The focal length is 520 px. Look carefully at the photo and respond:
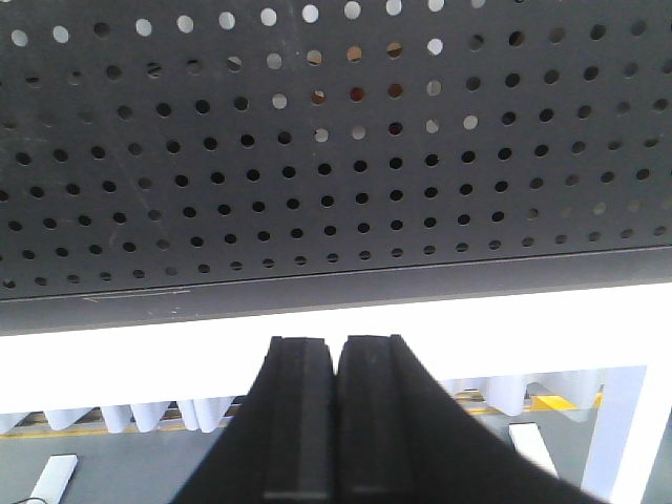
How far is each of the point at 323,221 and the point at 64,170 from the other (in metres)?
0.117

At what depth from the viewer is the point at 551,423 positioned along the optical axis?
1.217 metres

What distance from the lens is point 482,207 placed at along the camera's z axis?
243mm

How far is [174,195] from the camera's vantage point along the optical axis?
237 mm

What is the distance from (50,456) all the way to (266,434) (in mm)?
1419

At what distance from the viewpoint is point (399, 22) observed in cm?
20.2

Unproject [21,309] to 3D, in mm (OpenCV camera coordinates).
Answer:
(-159, 38, 266)

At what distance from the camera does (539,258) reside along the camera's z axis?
258 millimetres

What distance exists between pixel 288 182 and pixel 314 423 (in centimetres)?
16.3

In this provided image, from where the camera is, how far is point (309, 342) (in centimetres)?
10.6

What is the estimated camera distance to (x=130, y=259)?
0.253m

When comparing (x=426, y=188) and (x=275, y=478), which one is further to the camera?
(x=426, y=188)

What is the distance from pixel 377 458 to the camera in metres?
0.073

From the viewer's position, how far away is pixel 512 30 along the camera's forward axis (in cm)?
20.3

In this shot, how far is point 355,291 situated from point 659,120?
0.157 meters

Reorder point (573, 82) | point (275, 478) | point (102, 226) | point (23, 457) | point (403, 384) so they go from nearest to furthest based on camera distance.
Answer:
point (275, 478), point (403, 384), point (573, 82), point (102, 226), point (23, 457)

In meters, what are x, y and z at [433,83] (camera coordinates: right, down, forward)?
(0.041, -0.064, 0.217)

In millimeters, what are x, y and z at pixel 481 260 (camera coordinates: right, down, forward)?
(73, 13, 260)

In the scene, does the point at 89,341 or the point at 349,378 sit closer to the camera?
the point at 349,378

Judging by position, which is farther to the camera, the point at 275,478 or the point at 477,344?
the point at 477,344

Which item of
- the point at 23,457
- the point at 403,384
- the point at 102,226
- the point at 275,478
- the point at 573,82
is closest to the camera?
the point at 275,478

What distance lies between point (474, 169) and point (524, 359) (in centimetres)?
9.9

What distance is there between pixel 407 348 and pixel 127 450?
1.328m
